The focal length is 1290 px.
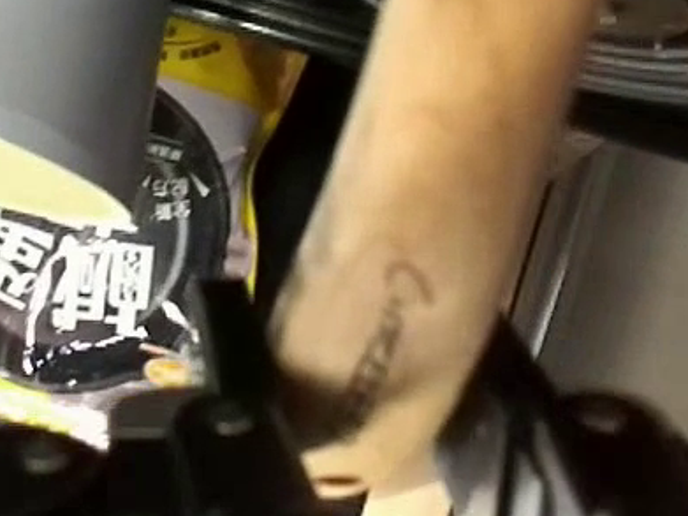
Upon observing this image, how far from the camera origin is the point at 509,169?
0.144 m

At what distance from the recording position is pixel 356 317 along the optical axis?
150 mm

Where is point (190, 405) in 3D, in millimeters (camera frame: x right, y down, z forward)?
(-16, 15, 131)

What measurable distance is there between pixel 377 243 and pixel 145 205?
0.493m

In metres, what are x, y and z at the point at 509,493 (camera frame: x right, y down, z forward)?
(0.017, 0.026, 0.146)

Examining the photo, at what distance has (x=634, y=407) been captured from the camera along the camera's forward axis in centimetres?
13.8

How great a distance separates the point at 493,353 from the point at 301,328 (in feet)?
0.072

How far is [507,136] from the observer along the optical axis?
14.2 centimetres

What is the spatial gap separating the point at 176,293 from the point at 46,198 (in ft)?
0.571

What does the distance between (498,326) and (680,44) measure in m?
0.317

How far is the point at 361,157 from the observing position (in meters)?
0.146

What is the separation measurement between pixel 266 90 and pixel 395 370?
506mm

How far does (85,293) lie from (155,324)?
0.126ft

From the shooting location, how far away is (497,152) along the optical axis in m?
0.143

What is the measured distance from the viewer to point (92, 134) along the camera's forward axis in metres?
0.378

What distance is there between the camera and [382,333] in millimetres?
149

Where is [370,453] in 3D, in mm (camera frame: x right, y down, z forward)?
(3, 23, 156)

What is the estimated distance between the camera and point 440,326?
5.92 inches
